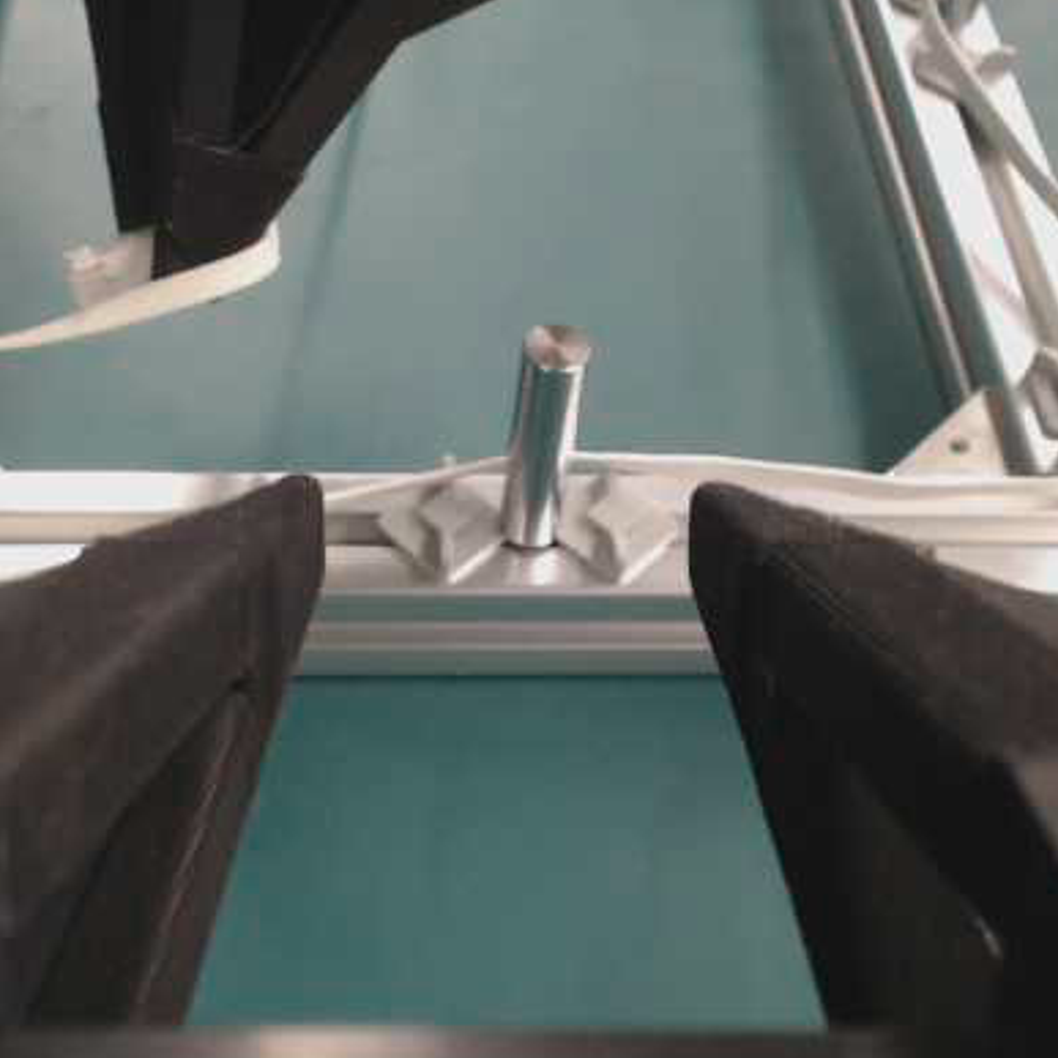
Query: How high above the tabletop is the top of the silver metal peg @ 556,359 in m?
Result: Approximately 0.081 meters
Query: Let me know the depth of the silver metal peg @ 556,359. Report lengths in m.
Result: Approximately 0.307 meters
